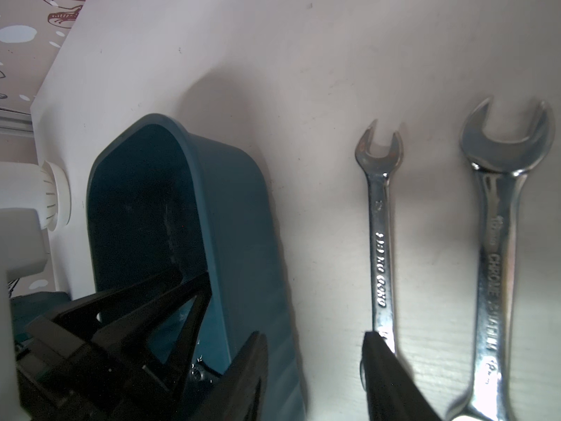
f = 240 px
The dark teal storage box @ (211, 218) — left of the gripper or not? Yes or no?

yes

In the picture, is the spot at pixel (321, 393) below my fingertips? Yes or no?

yes

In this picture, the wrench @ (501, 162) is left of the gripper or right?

right

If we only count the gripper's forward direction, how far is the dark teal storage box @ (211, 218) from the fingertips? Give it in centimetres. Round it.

5 cm

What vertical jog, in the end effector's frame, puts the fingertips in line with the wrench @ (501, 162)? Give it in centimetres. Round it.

6 cm up

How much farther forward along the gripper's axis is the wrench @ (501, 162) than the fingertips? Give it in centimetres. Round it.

4 cm

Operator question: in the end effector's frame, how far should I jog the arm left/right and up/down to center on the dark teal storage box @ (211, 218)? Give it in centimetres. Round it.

5 cm left, 3 cm up

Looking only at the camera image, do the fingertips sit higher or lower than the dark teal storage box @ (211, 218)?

lower

